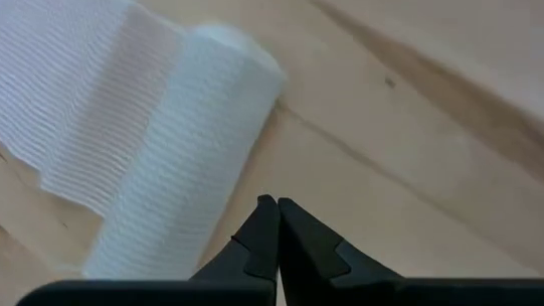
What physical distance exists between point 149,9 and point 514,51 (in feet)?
0.517

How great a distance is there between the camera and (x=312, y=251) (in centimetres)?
7.0

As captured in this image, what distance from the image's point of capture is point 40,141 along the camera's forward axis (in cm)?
16.9

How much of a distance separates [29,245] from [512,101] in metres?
0.240

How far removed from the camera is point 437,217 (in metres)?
0.134

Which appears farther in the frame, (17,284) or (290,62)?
(17,284)

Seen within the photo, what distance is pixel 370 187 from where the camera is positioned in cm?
13.9

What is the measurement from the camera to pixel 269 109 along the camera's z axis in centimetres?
14.5

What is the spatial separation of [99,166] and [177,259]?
0.213ft

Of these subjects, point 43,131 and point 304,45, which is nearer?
point 304,45

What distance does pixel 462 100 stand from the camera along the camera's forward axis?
0.132m

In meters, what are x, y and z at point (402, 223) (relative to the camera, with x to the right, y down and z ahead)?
(0.053, 0.029, 0.137)

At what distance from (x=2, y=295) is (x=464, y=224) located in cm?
24.0

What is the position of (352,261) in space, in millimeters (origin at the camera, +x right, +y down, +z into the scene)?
(16, 22, 66)

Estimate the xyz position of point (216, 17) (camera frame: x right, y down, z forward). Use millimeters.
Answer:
(-26, -63, 150)

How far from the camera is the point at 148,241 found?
0.138m

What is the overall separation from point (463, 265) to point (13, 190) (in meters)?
0.225

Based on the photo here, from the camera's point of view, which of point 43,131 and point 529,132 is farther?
point 43,131

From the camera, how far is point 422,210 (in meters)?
0.135

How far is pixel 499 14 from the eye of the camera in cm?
12.9

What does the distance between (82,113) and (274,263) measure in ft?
0.478
